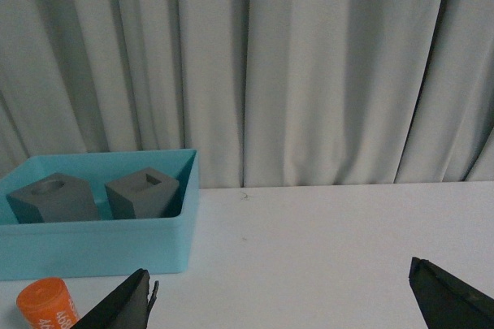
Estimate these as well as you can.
Prompt: How far ahead along the tool axis is the orange cylinder from the TCP? In inches, please.
Response: Approx. 6.0 inches.

Prompt: what's the in-plane offset to the orange cylinder from the tool tip's line
In inches, please.
Response: 8.1 inches to the left and 7.4 inches down should do it.

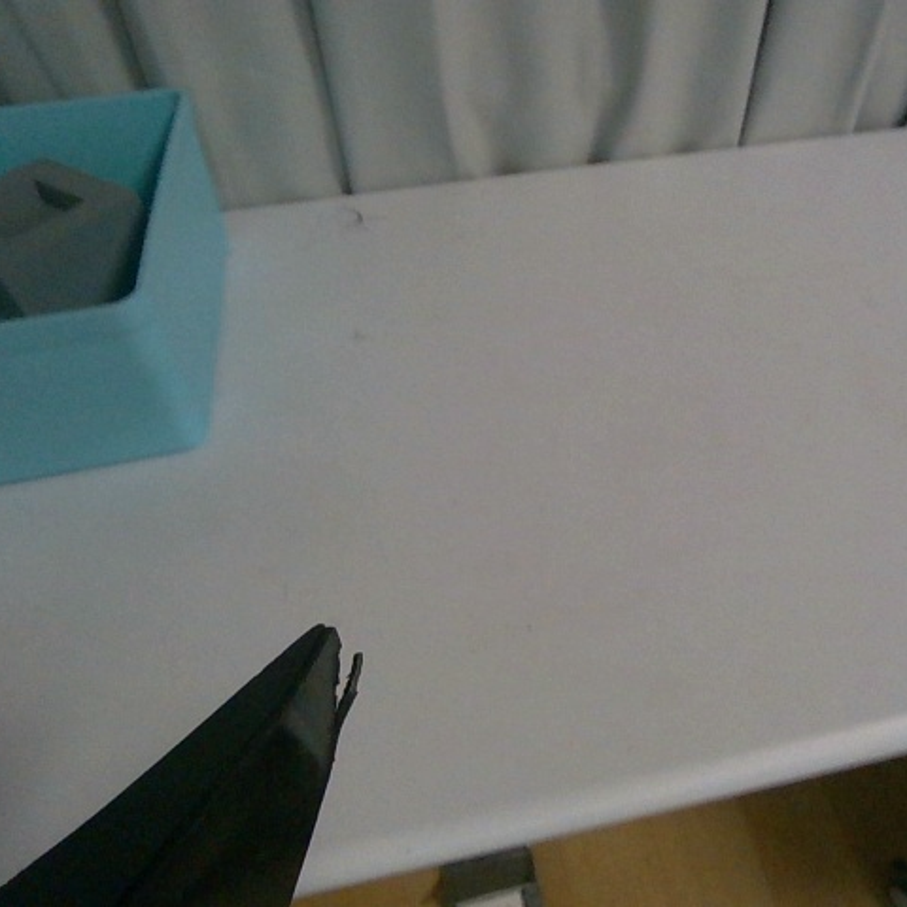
Prompt: How far ahead along the tool axis is the blue box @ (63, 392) from the TCP? In inches, please.
Response: Approx. 9.8 inches.

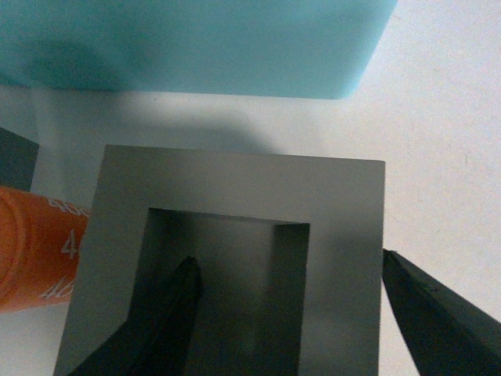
Prompt: How far ahead along the tool axis is the orange cylinder from the TCP? In inches, please.
Response: Approx. 0.5 inches.

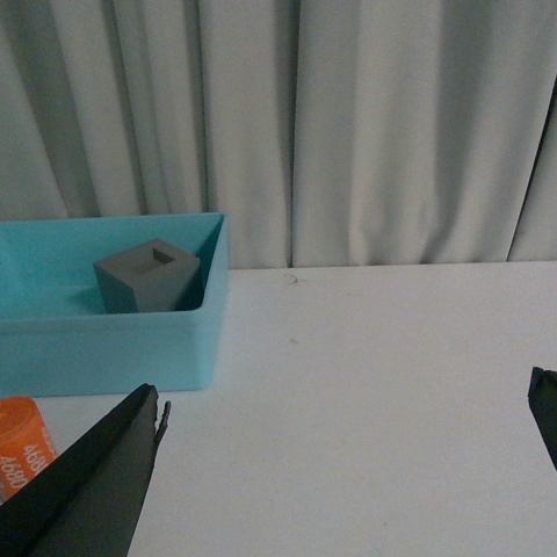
Prompt: How far ahead along the tool axis is the orange cylinder from the TCP? In inches, please.
Response: Approx. 6.0 inches.

